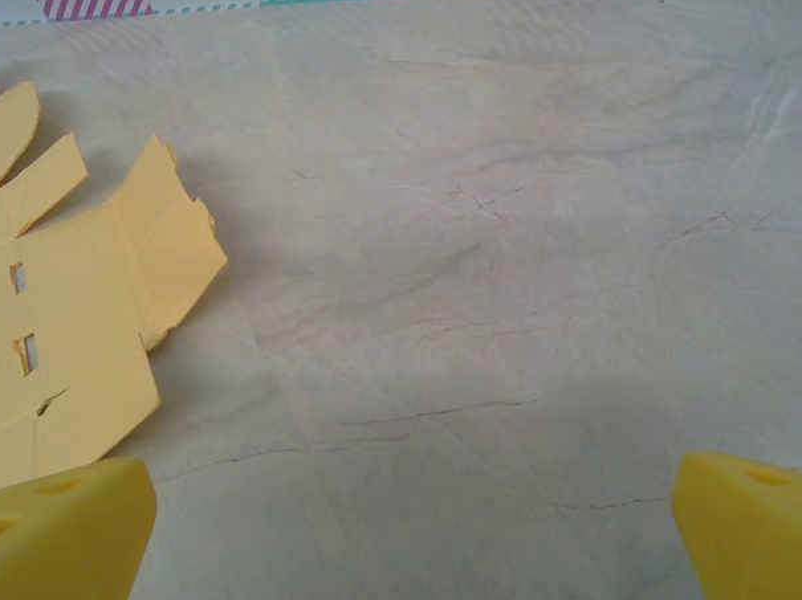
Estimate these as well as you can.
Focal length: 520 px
Under 9 centimetres from my fingertips to the yellow paper box at column 86, row 290? Reply YES or NO.
NO
